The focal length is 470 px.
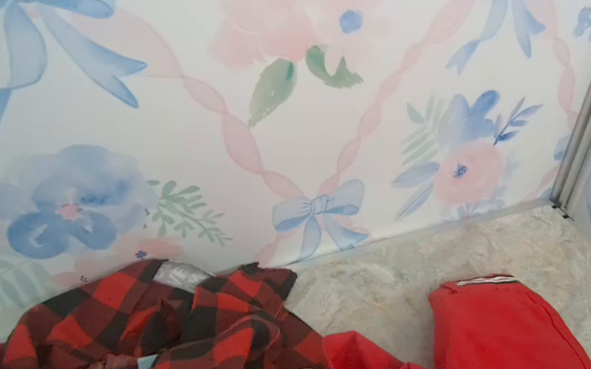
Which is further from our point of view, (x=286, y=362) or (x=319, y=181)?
(x=319, y=181)

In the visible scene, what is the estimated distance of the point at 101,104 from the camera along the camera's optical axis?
533 millimetres

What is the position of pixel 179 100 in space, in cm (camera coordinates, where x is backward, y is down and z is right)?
(-55.6, -8.9, -12.3)

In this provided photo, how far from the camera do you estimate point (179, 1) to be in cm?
50.0

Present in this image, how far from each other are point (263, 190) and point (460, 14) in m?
0.348

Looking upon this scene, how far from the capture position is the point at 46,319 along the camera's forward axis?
550 mm

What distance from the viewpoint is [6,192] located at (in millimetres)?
553

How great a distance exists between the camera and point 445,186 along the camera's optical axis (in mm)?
765

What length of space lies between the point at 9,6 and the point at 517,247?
28.21 inches

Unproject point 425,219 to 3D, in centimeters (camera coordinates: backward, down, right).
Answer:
(-79.4, 5.6, 22.7)

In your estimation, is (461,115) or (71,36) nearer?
(71,36)

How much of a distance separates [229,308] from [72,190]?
0.211 meters

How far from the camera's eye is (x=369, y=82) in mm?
617

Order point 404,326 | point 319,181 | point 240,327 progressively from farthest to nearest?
point 319,181
point 404,326
point 240,327

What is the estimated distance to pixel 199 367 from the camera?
1.439 ft

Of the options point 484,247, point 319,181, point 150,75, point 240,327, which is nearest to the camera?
point 240,327

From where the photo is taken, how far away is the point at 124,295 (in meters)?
0.575

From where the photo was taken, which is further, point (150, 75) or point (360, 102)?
point (360, 102)

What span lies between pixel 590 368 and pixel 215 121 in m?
0.506

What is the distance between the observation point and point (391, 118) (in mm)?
658

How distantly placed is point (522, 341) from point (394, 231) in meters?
0.310

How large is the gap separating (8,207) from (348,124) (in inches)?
15.35

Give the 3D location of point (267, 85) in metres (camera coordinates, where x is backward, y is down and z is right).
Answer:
(-0.577, -0.112, -0.029)
